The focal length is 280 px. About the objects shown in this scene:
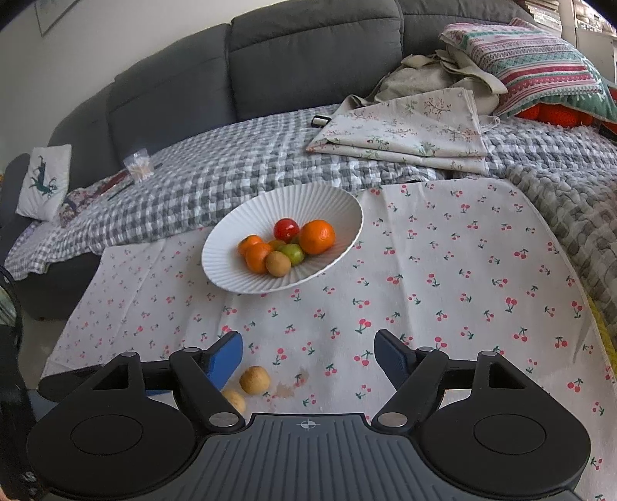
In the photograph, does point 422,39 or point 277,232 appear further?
point 422,39

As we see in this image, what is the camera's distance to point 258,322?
0.311 m

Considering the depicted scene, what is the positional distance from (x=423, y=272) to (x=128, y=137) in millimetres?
1177

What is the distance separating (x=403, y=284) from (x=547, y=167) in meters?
0.368

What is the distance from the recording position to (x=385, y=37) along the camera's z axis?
0.635 m

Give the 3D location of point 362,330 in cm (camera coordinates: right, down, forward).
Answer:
(5.1, 6.1, 27.0)

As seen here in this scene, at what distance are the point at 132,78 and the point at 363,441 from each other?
1344 millimetres

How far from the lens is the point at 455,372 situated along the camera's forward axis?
7.8cm

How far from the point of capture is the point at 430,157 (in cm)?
40.5

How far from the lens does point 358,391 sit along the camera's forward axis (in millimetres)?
225

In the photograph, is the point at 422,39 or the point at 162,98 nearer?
the point at 422,39

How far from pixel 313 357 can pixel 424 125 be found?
1.502 ft

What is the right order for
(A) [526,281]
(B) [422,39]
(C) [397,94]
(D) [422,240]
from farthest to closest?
(B) [422,39] → (C) [397,94] → (D) [422,240] → (A) [526,281]

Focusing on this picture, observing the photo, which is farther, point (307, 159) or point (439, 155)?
point (307, 159)

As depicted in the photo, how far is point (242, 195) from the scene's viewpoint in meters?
0.464

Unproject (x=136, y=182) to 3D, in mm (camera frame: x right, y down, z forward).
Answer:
(-462, -223, 647)

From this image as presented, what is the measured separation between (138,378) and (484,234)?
356 mm

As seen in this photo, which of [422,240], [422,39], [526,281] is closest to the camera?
[526,281]

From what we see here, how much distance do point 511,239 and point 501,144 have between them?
0.740ft

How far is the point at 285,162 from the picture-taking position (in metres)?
0.477

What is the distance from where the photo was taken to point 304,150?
1.610 ft

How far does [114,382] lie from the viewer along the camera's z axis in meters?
0.069

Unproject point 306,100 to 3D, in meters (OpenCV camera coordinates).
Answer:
(-0.007, -0.502, 0.772)
